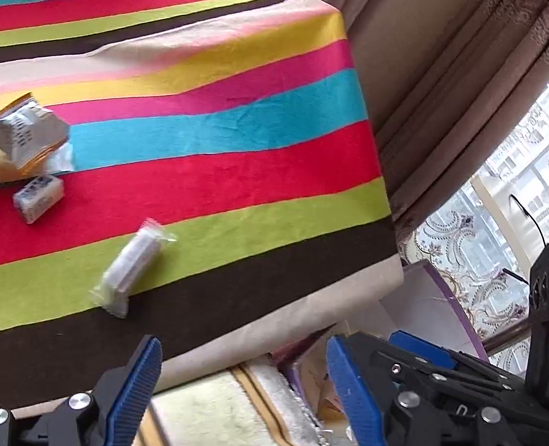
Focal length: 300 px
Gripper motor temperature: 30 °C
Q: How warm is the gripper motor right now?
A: 30 °C
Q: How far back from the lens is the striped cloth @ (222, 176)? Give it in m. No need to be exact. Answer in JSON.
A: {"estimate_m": 0.26}
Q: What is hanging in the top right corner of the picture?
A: A brown curtain.
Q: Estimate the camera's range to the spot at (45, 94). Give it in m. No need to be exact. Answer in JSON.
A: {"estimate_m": 0.23}
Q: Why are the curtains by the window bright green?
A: They're not green; they're brown.
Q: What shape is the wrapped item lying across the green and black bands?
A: It is a long, narrow bar shape with crinkled wrapper ends.
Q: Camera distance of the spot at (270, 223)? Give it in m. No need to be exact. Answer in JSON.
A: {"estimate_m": 0.25}
